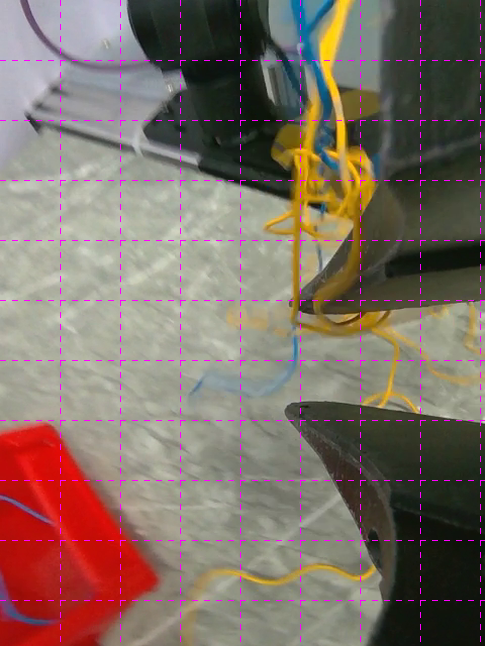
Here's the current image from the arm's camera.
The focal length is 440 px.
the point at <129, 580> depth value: 0.199 m.
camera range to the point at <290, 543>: 0.223 m.
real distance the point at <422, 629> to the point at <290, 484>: 0.215 m.
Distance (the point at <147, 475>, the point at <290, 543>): 0.094 m.
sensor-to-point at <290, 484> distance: 0.238 m.
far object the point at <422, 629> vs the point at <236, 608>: The point at <236, 608>.
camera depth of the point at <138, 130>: 0.446 m.
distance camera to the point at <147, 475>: 0.262 m.
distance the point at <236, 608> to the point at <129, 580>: 0.058 m.
